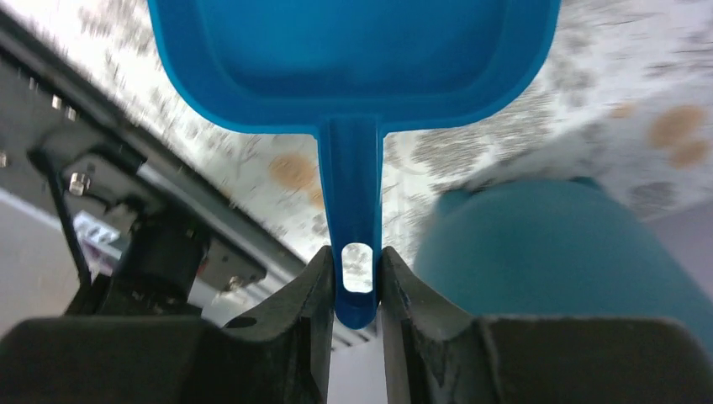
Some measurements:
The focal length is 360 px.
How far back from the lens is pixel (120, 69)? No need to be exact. Around 24 centimetres.
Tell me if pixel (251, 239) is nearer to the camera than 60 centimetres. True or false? True.
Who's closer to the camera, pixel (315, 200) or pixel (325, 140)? Pixel (325, 140) is closer.
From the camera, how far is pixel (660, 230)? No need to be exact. 38 centimetres from the camera.
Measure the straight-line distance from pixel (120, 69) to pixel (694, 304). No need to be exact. It's about 39 centimetres.
